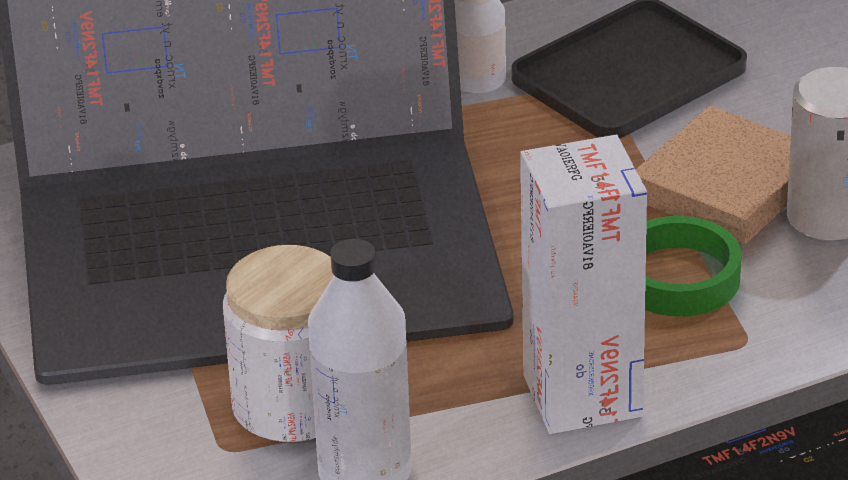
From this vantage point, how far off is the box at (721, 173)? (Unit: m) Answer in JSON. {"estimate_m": 2.33}
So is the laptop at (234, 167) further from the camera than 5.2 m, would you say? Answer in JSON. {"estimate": false}
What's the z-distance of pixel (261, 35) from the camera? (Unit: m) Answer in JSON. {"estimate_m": 2.35}
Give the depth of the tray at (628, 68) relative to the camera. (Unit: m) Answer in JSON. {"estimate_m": 2.49}
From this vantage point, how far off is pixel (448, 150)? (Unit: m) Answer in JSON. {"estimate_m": 2.39}
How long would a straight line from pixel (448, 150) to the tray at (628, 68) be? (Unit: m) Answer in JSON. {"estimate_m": 0.19}
